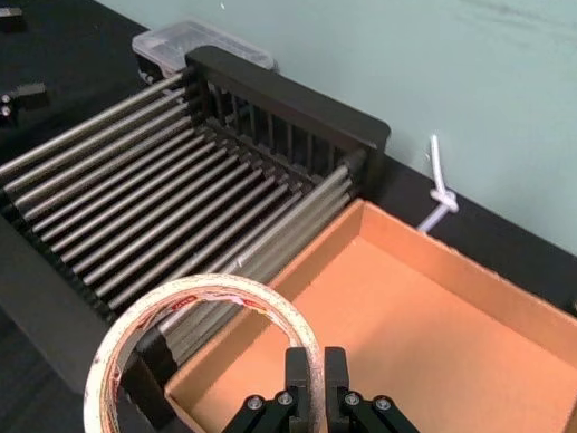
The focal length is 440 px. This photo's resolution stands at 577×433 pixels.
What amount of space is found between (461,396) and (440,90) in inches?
9.57

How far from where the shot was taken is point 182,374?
9.92 inches

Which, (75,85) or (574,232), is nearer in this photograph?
(574,232)

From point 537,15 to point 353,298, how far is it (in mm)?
232

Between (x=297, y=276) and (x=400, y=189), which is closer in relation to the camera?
(x=297, y=276)

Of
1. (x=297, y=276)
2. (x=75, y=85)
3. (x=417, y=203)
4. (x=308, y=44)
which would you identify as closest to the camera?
(x=297, y=276)

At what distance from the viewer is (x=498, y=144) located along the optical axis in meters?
0.360

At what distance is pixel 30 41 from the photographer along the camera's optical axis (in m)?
0.631

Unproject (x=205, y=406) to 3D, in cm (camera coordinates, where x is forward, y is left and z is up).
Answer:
(27.8, 5.3, -12.1)

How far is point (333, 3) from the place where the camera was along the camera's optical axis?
0.402 meters

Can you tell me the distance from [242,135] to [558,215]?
29.1 cm

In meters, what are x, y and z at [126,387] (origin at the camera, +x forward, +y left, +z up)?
(0.215, 0.079, -0.084)

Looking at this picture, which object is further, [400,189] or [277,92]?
[400,189]

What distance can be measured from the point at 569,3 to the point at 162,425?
0.366 meters

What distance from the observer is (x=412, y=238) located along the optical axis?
1.078ft

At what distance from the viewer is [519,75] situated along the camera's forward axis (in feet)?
1.042

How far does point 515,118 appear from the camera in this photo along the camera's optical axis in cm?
33.8

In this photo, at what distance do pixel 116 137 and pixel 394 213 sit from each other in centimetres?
25.8

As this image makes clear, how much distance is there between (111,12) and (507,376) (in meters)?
0.724

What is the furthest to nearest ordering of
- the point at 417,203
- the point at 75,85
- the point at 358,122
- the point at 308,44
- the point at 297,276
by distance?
the point at 75,85
the point at 308,44
the point at 417,203
the point at 358,122
the point at 297,276

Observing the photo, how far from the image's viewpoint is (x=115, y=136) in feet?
1.302

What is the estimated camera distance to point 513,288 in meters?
0.291

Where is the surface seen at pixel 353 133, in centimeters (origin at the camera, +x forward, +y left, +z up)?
(32.6, -4.8, 6.2)
